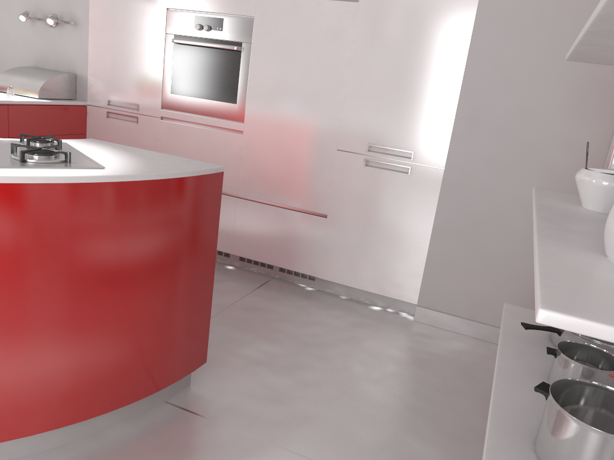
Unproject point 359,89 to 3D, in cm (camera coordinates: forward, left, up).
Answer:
(286, -28, 76)

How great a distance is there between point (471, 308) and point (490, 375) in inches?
17.8

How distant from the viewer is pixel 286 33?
2.95 metres

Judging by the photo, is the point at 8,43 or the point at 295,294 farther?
the point at 8,43

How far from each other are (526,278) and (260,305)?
1401 millimetres

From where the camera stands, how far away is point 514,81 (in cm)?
257

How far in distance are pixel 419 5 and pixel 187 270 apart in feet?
5.89

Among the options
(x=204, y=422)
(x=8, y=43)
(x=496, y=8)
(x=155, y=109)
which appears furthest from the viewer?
(x=8, y=43)

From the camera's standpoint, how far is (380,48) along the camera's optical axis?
278 centimetres

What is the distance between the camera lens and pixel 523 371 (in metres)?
1.70

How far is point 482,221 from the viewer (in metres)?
2.75

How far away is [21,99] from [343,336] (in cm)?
235

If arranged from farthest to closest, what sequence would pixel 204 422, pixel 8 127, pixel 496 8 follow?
pixel 8 127 > pixel 496 8 > pixel 204 422

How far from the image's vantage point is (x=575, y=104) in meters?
2.49

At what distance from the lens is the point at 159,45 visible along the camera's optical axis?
3.27m

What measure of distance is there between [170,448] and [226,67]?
218 centimetres

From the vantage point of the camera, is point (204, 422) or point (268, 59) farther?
point (268, 59)

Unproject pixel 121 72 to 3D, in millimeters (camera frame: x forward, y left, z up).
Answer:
(3423, 1195, 1013)

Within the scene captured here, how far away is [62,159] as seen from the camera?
5.14ft

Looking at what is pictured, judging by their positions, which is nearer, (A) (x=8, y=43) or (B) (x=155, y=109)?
(B) (x=155, y=109)

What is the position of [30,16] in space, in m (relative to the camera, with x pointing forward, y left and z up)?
(3.61, 1.88, 1.45)

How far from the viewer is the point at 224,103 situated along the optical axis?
319 cm

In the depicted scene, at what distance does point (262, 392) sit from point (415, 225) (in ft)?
4.21
